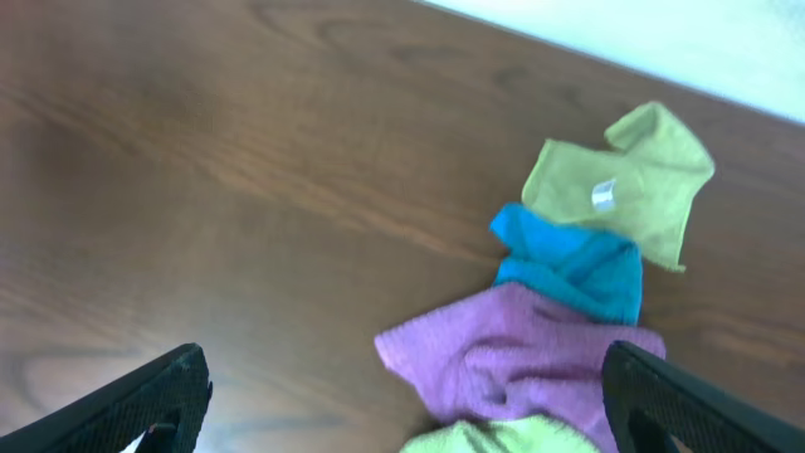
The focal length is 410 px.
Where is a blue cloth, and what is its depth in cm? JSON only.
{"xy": [576, 263], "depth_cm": 42.1}
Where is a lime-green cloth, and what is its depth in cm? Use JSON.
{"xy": [535, 434], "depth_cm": 32.7}
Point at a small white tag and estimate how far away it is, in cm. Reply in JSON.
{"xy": [601, 190], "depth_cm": 43.4}
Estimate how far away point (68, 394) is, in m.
0.351
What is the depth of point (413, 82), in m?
0.510
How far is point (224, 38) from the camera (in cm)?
50.2
